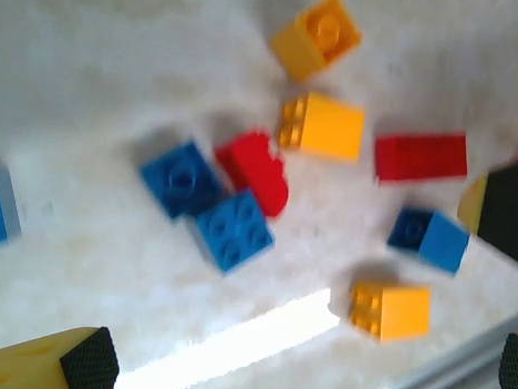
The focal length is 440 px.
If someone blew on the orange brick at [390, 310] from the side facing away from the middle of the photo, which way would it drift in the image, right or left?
left

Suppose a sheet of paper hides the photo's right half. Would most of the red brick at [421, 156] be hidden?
yes

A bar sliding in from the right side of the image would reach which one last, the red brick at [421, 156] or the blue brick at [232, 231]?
the blue brick

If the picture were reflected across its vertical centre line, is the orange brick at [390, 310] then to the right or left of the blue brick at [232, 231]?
left

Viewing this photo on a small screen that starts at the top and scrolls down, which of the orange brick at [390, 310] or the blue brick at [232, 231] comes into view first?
the blue brick

